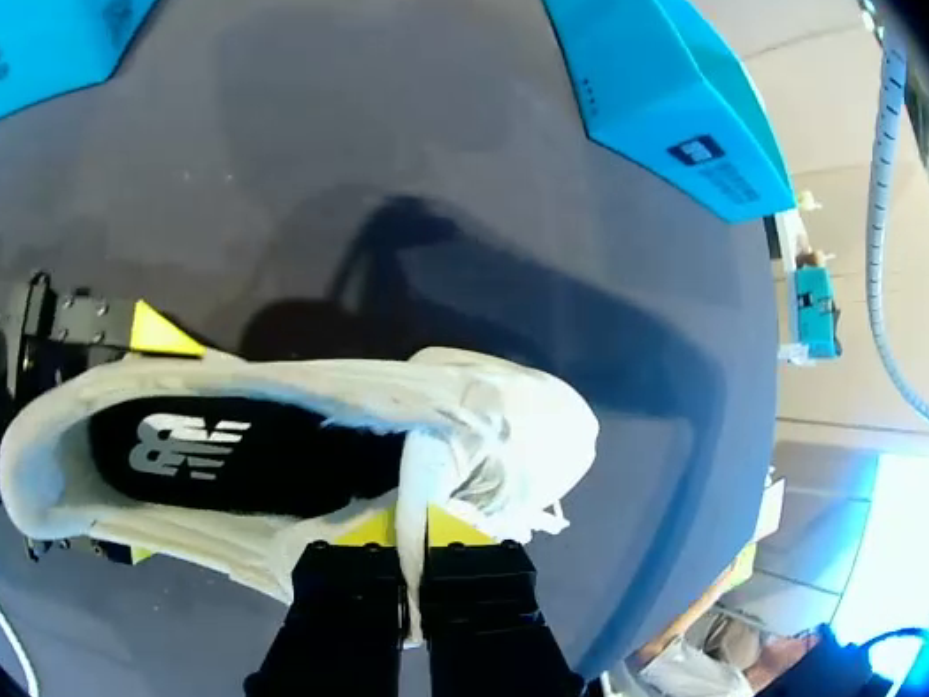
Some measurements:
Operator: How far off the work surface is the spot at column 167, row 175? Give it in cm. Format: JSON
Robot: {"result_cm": 0.0}
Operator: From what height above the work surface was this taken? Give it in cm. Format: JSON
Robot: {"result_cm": 20.8}
